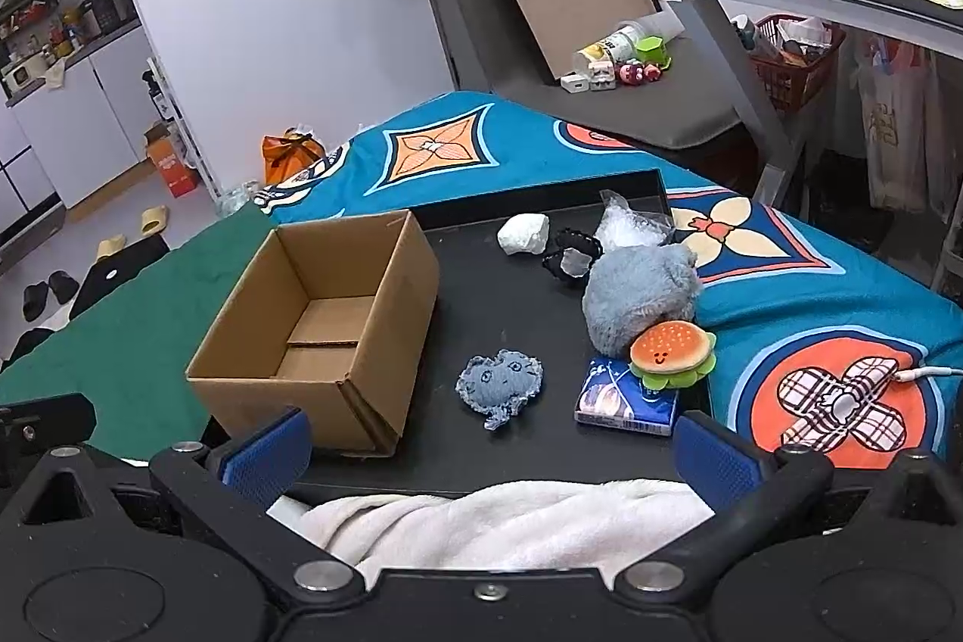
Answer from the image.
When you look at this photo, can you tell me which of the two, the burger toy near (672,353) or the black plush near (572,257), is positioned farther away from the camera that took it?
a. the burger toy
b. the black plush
b
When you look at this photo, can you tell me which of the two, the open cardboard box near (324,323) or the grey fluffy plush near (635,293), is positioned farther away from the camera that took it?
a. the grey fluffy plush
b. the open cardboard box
b
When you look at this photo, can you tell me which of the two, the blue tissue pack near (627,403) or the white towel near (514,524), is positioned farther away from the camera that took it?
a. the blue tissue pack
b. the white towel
a
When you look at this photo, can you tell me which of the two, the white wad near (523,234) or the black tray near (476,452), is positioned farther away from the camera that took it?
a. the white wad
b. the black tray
a
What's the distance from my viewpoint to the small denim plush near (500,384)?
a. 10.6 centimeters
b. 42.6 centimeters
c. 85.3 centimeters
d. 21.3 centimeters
b
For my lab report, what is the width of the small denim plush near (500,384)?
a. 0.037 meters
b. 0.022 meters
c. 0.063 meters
c
